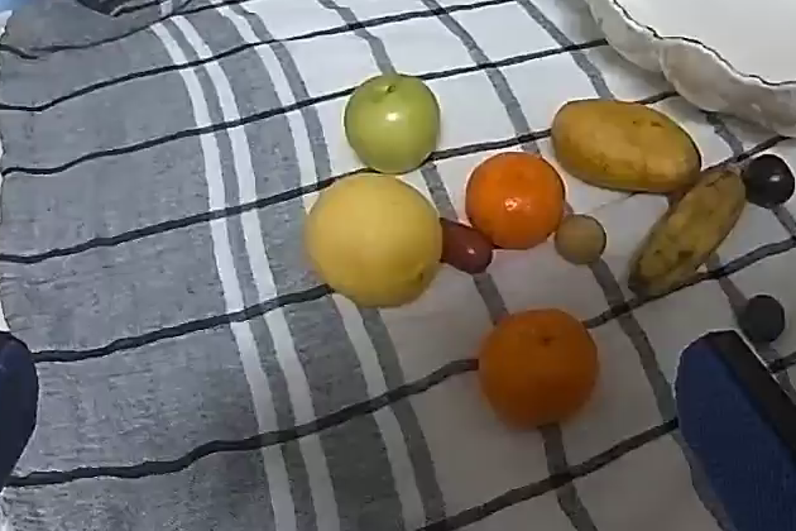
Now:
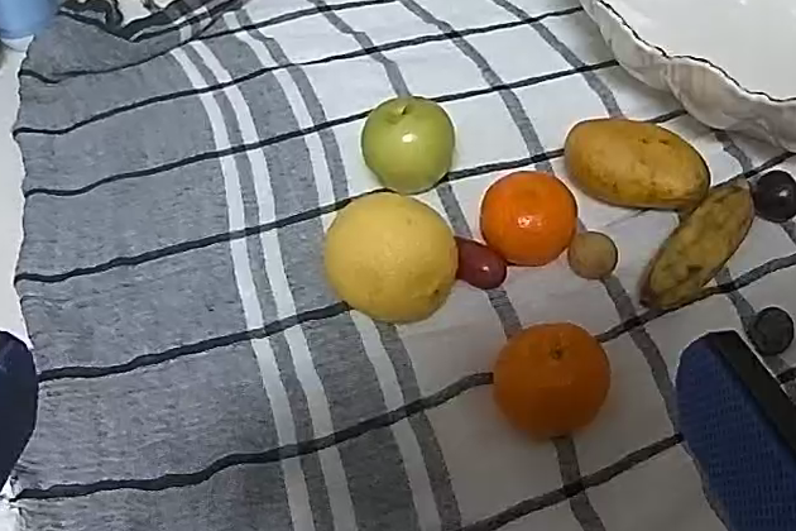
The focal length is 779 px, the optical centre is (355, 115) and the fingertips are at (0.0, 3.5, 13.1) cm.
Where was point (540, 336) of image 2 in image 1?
[527, 323]
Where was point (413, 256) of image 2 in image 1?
[397, 238]
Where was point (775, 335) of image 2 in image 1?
[765, 323]
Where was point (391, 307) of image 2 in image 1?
[374, 291]
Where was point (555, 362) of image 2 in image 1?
[543, 349]
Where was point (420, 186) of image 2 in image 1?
[404, 166]
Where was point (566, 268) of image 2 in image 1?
[554, 252]
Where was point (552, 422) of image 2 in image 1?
[539, 410]
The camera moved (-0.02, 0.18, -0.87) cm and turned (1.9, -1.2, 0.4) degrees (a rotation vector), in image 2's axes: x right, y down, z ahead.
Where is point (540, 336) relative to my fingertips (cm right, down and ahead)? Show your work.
Match in image 1: (527, 323)
Lens distortion: too large to triangulate
Estimated depth ≈ 29.3 cm
Right of the camera ≈ 7.3 cm
Down from the camera ≈ 8.7 cm
From the fingertips = (right, down, depth) - fingertips = (7.3, 8.7, 29.3) - (0.0, 3.5, 13.1) = (7.3, 5.2, 16.2) cm
If I closed now, would that point be between the fingertips? no
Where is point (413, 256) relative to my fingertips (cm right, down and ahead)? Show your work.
Match in image 1: (397, 238)
Lens distortion: small
Corrected for the turn = (397, 238) rotated by (-1.9, 1.2, -0.4) degrees = (415, 264)
Disparity in y = 264 - 256 = 8 px, too small to triangulate
Estimated depth ≈ 31.9 cm
Right of the camera = (x - centre x) * depth / focal length = (413 - 355) * 31.9 / 779 = 2.4 cm
Down from the camera = (y - centre y) * depth / focal length = (256 - 115) * 31.9 / 779 = 5.8 cm
From the fingertips = (right, down, depth) - fingertips = (2.4, 5.8, 31.9) - (0.0, 3.5, 13.1) = (2.4, 2.3, 18.8) cm
If I closed now, would that point be between the fingertips? no
